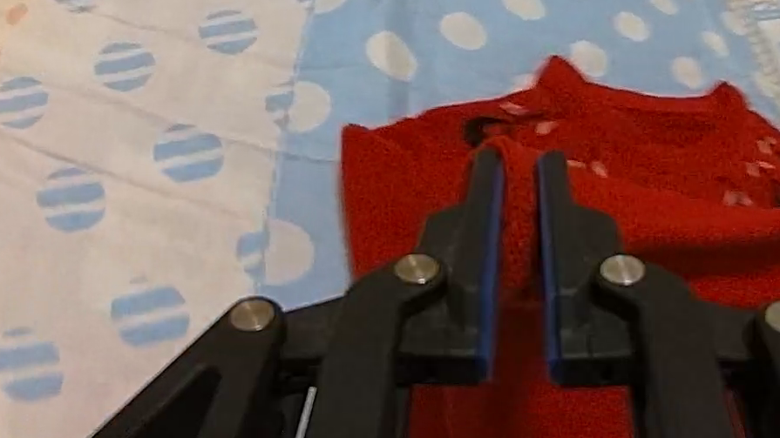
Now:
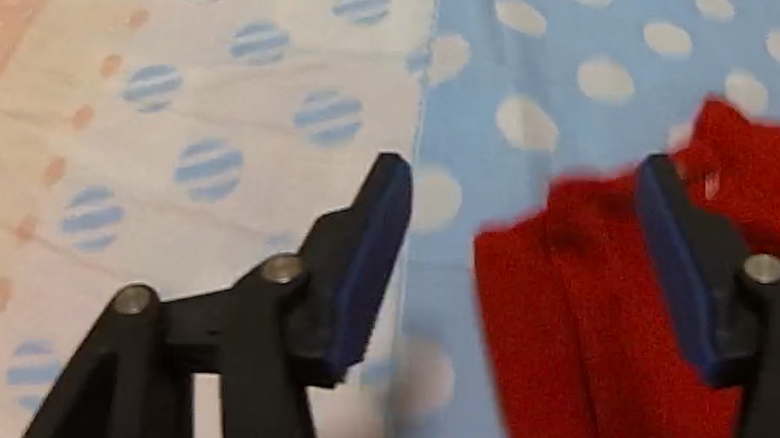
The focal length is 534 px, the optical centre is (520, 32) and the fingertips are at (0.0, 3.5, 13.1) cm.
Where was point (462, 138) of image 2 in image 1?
[336, 60]
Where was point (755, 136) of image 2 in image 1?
[591, 94]
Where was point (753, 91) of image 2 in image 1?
[595, 58]
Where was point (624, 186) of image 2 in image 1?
[467, 115]
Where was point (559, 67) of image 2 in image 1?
[425, 13]
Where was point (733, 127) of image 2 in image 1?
[572, 84]
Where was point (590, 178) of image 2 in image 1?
[441, 105]
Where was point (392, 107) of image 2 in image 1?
[281, 29]
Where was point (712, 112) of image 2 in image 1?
[555, 69]
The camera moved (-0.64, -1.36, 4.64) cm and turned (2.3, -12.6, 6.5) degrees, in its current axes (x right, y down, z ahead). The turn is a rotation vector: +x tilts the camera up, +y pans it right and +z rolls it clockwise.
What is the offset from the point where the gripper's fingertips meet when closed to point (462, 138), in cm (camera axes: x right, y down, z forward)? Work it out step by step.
In image 1: (336, 60)
Lens distortion: small
Corrected for the turn = (336, 60) rotated by (-2.3, 12.6, -6.5) degrees = (465, 93)
Shift in y = 93 - 138 = -45 px
Pixels from centre = 93 - 32 = 61 px
Depth = (focal length * move down - pixels from centre * move ahead) / shift = (534 * (-1.36) - 61 * 4.64) / (-45) = (-726.24 - 283.04) / (-45) = -1009.28 / (-45) = 22.4 cm
Right of the camera = (x - centre x) * depth / focal length = (462 - 520) * 22.4 / 534 = -2.4 cm
Down from the camera = (y - centre y) * depth / focal length = (138 - 32) * 22.4 / 534 = 4.4 cm
From the fingertips = (right, down, depth) - fingertips = (-2.4, 4.4, 22.4) - (0.0, 3.5, 13.1) = (-2.4, 0.9, 9.3) cm
Between the fingers? no
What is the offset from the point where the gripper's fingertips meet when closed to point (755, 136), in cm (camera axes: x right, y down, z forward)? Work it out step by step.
In image 1: (591, 94)
Lens distortion: too large to triangulate
Depth ≈ 24.9 cm
Right of the camera ≈ 11.9 cm
Down from the camera ≈ 5.3 cm
From the fingertips = (right, down, depth) - fingertips = (11.9, 5.3, 24.9) - (0.0, 3.5, 13.1) = (11.9, 1.8, 11.8) cm
Between the fingers? no
